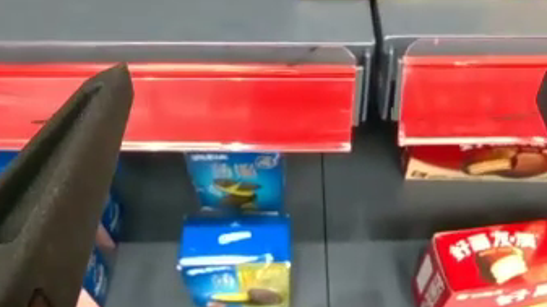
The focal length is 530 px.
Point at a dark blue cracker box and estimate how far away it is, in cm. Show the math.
Position in the image: (232, 262)
Opposite edges: (179, 265), (289, 262)
Size in the image = √((289 − 179)² + (265 − 262)²) = 110 px
Physical size ≈ 9.9 cm
Depth = focal length × physical size ÷ size in the image = 530 × 9.9 ÷ 110 = 47.7 cm
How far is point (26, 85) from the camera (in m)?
0.229
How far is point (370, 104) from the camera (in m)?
0.247
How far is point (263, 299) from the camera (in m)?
0.550
